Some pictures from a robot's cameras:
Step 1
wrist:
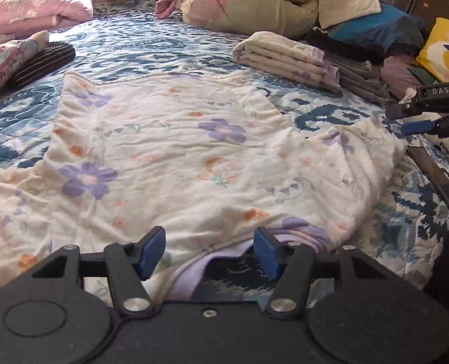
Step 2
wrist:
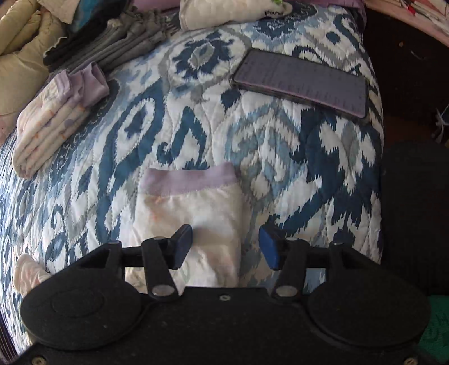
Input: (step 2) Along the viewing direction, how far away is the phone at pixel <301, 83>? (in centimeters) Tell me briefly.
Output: The phone at pixel <301, 83> sits 20.4 centimetres from the camera.
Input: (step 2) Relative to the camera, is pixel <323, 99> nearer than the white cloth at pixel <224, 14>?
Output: Yes.
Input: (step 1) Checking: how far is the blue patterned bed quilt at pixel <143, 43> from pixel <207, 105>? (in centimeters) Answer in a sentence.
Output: The distance from the blue patterned bed quilt at pixel <143, 43> to pixel <207, 105> is 44.8 centimetres.
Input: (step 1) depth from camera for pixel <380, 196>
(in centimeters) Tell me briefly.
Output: Measured from the camera, pixel <380, 196> is 25.0 centimetres away.
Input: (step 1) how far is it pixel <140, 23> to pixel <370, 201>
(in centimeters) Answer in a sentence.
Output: A straight line from pixel <140, 23> to pixel <370, 201> would be 105.3 centimetres long.
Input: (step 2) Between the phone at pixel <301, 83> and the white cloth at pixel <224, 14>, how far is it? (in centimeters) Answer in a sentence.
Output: The white cloth at pixel <224, 14> and the phone at pixel <301, 83> sit about 19.5 centimetres from each other.
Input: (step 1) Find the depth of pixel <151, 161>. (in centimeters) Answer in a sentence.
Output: The distance between the camera and pixel <151, 161> comes out to 21.9 centimetres.
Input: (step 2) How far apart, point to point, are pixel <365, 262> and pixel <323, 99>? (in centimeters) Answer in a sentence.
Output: The segment joining pixel <365, 262> and pixel <323, 99> has a length of 17.9 centimetres.
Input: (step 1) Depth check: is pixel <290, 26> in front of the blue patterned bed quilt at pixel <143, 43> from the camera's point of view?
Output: No.
